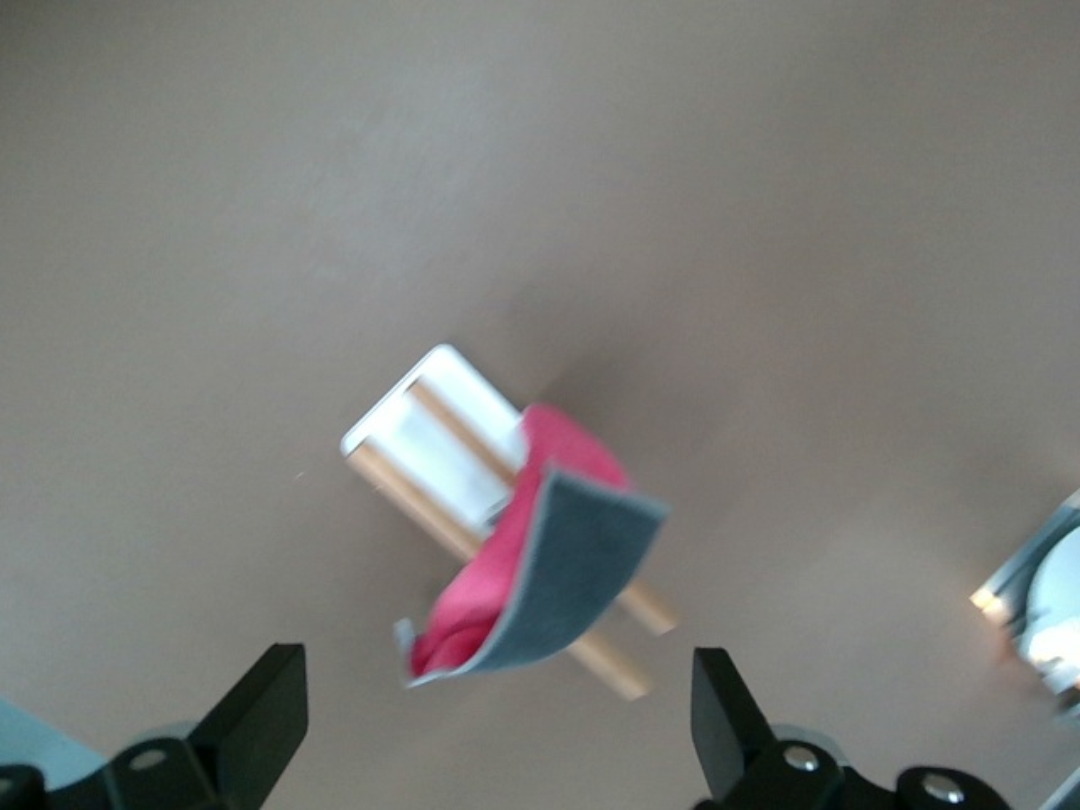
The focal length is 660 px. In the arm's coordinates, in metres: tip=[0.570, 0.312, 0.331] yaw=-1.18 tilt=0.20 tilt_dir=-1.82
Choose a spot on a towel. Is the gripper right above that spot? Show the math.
Towel: at (540, 576)
Where the gripper would land: (458, 407)
Error right in the picture ≈ 0.032 m
Error up in the picture ≈ -0.051 m
Picture right, in the arm's axes = (cos(yaw), sin(yaw)) = (cos(-1.18), sin(-1.18)) = (0.381, -0.925)
Picture up, in the arm's axes = (-sin(yaw), cos(yaw)) = (0.925, 0.381)
Move = error right × picture right + error up × picture up = 0.032 × (0.381, -0.925) + (-0.051) × (0.925, 0.381) = (-0.035, -0.049) m
New position = tip + move = (0.570, 0.312) + (-0.035, -0.049) = (0.535, 0.263) m
Length of the move = √((-0.035)² + (-0.049)²) = 0.060 m
Lined up (within 0.02 m)? 0.060 ≥ 0.02, so no
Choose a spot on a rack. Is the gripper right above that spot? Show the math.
Rack: at (431, 439)
Where the gripper would land: (458, 407)
Error right in the picture ≈ -0.020 m
Error up in the picture ≈ -0.023 m
Picture right, in the arm's axes = (cos(yaw), sin(yaw)) = (cos(-1.18), sin(-1.18)) = (0.381, -0.925)
Picture up, in the arm's axes = (-sin(yaw), cos(yaw)) = (0.925, 0.381)
Move = error right × picture right + error up × picture up = -0.020 × (0.381, -0.925) + (-0.023) × (0.925, 0.381) = (-0.029, 0.010) m
New position = tip + move = (0.570, 0.312) + (-0.029, 0.010) = (0.541, 0.322) m
Length of the move = √((-0.029)² + 0.010²) = 0.031 m
Lined up (within 0.02 m)? 0.031 ≥ 0.02, so no
